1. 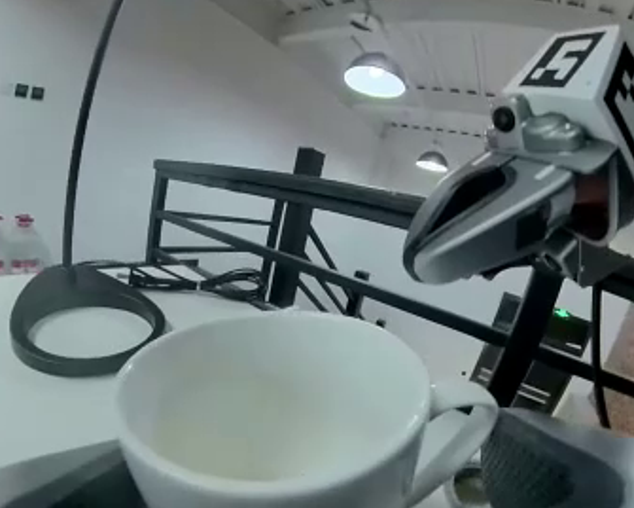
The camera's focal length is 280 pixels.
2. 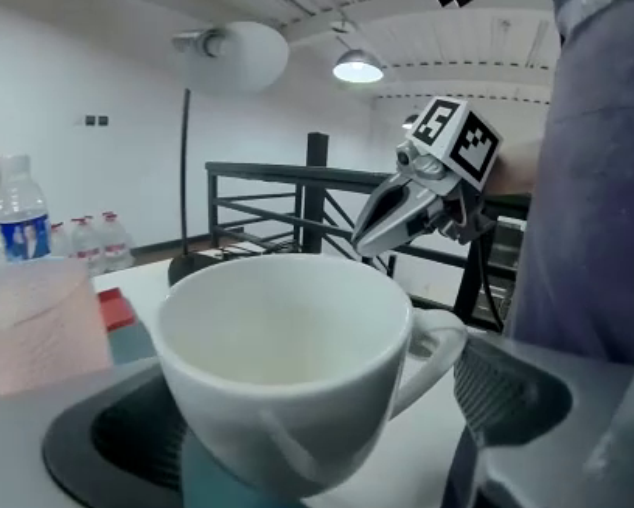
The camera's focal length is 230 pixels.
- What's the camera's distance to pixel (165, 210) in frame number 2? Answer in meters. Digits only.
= 2.25
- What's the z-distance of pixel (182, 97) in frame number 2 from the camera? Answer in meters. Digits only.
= 1.94
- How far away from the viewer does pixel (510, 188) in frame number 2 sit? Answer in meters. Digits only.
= 0.23
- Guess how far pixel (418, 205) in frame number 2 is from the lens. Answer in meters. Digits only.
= 0.23
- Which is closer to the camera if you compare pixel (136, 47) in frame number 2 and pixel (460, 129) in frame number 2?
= pixel (460, 129) in frame number 2
